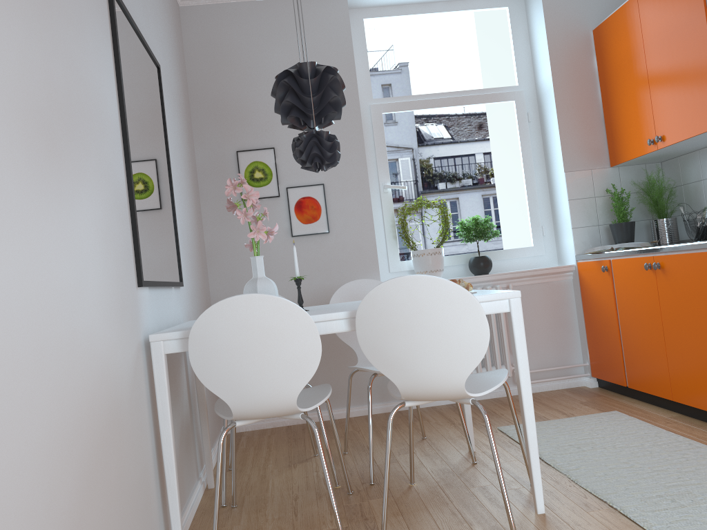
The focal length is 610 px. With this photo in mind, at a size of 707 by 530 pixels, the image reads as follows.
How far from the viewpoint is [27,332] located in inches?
46.1

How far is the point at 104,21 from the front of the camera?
2.01 metres

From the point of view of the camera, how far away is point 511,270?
4.24 metres

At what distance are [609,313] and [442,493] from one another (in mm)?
1844

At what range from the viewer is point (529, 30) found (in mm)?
4298

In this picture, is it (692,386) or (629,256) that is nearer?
(692,386)

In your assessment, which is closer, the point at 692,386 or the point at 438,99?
the point at 692,386

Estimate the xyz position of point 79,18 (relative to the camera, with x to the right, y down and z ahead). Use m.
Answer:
(-0.73, -0.68, 1.74)

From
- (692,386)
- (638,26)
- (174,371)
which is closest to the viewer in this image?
(174,371)

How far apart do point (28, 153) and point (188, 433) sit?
1705mm

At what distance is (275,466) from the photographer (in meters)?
3.02

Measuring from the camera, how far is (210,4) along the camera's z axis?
3983 millimetres

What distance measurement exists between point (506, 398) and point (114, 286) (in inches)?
114

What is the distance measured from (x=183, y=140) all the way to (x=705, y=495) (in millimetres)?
2960

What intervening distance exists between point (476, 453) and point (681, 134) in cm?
203

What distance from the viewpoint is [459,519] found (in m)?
2.14

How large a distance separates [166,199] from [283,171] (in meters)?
1.37

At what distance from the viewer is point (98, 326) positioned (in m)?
1.60

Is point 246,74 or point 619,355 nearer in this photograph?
point 619,355

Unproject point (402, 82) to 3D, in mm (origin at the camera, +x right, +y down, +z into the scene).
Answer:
(466, -1224, 4260)

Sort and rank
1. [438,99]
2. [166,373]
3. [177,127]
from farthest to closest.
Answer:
[438,99] → [177,127] → [166,373]

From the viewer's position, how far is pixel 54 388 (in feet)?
4.16

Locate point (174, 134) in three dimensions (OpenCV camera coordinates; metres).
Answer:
(-0.84, -0.65, 3.19)
